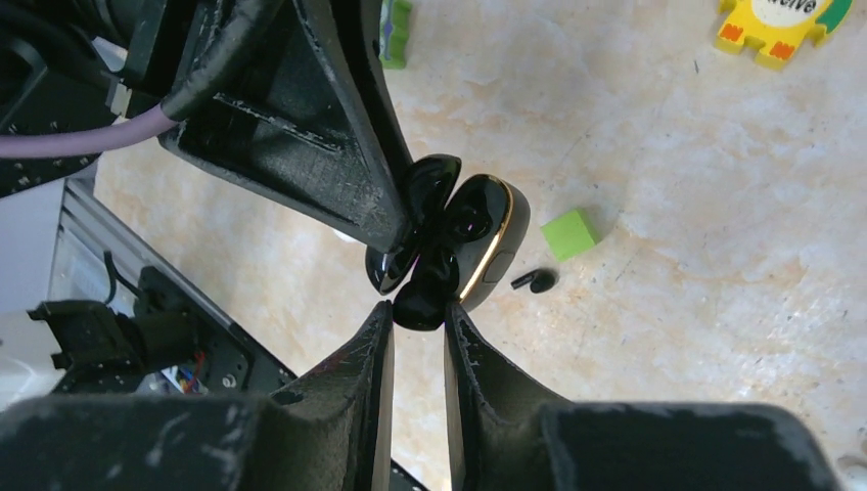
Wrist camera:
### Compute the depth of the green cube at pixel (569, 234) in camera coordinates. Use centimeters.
Around 26.8 cm

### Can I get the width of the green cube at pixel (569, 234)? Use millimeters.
Around 28 mm

